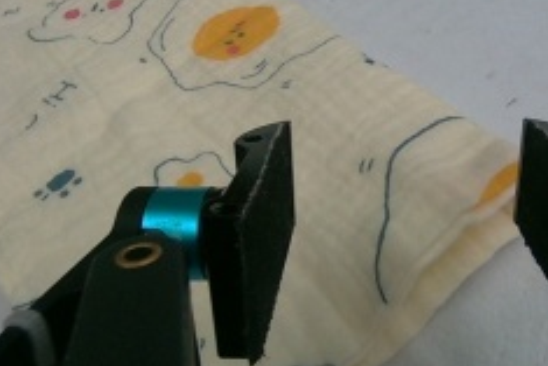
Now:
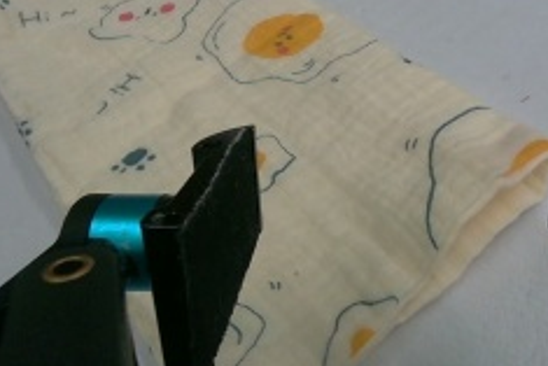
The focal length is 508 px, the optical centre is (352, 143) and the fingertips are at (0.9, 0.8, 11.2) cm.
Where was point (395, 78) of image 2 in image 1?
[354, 82]
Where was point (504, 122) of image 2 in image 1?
[479, 137]
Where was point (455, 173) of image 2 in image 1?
[413, 206]
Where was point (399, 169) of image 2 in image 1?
[352, 196]
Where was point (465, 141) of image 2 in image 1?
[428, 162]
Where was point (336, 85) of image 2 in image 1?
[288, 91]
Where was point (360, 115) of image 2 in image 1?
[312, 128]
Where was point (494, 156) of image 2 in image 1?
[462, 183]
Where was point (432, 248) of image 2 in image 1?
[380, 301]
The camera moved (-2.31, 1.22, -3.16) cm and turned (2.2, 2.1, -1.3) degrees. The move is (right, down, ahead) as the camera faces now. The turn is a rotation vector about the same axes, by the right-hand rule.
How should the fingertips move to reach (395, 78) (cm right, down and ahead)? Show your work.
Same point in image 1: (354, 82)
Lens distortion: small
Without the rotation = (354, 82) rotated by (-2.2, -2.1, 1.3) degrees = (337, 102)
Disparity in x = 337 - 395 = -58 px
Pixels from centre = 337 - 352 = -15 px
Depth = (focal length * move right - pixels from centre * move ahead) / disparity = (508 * (-2.31) - (-15) * (-3.16)) / (-58) = (-1173.48 - 47.4) / (-58) = -1220.88 / (-58) = 21.0 cm
Right of the camera = (x - centre x) * depth / focal length = (395 - 352) * 21.0 / 508 = 1.8 cm
Down from the camera = (y - centre y) * depth / focal length = (78 - 143) * 21.0 / 508 = -2.7 cm
From the fingertips = (right, down, depth) - fingertips = (1.8, -2.7, 21.0) - (0.9, 0.8, 11.2) = (0.9, -3.5, 9.8) cm
Is that point where the fingertips would close? no
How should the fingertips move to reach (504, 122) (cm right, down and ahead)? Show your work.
Same point in image 1: (479, 137)
Lens distortion: small
Without the rotation = (479, 137) rotated by (-2.2, -2.1, 1.3) degrees = (459, 159)
Disparity in x = 459 - 504 = -45 px
Pixels from centre = 459 - 352 = 107 px
Depth = (focal length * move right - pixels from centre * move ahead) / disparity = (508 * (-2.31) - 107 * (-3.16)) / (-45) = (-1173.48 - (-338.12)) / (-45) = -835.36 / (-45) = 18.6 cm
Right of the camera = (x - centre x) * depth / focal length = (504 - 352) * 18.6 / 508 = 5.6 cm
Down from the camera = (y - centre y) * depth / focal length = (122 - 143) * 18.6 / 508 = -0.8 cm
From the fingertips = (right, down, depth) - fingertips = (5.6, -0.8, 18.6) - (0.9, 0.8, 11.2) = (4.7, -1.6, 7.4) cm
Is that point where the fingertips would close? no
